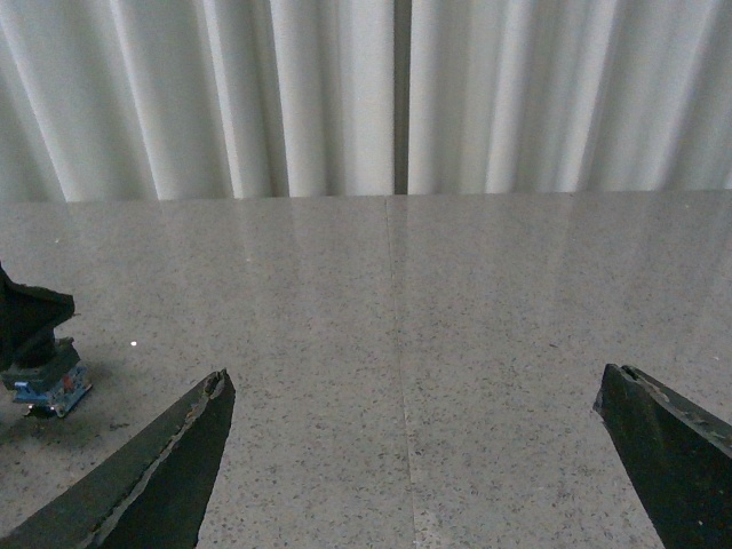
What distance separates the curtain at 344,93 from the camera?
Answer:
618 millimeters
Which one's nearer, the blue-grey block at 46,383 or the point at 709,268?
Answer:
the blue-grey block at 46,383
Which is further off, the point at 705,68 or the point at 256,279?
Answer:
the point at 705,68
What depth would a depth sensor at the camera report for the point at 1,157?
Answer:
642 millimeters
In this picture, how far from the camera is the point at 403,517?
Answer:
236 millimeters
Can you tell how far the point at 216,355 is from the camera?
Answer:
351 millimeters
